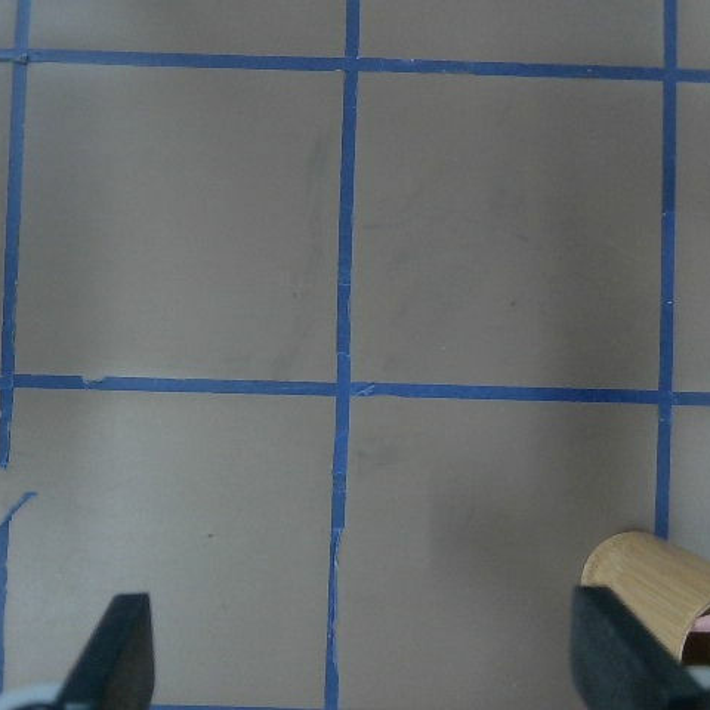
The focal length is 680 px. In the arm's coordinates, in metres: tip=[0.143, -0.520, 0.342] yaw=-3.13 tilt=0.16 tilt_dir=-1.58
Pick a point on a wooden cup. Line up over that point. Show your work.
Wooden cup: at (669, 587)
Spot straight below the gripper: (324, 464)
Offset right in the image: about 0.203 m
Offset up in the image: about -0.068 m
Image right, in the arm's axes = (cos(yaw), sin(yaw)) = (cos(-3.13), sin(-3.13)) = (-1.000, -0.012)
Image up, in the arm's axes = (-sin(yaw), cos(yaw)) = (0.012, -1.000)
Move = offset right * image right + offset up * image up = 0.203 * (-1.000, -0.012) + (-0.068) * (0.012, -1.000) = (-0.204, 0.066) m
New position = tip + move = (0.143, -0.520) + (-0.204, 0.066) = (-0.061, -0.454) m
Length of the move = sqrt((-0.204)^2 + 0.066^2) = 0.214 m
Already lined up (within 0.02 m)? 0.214 >= 0.02, so no
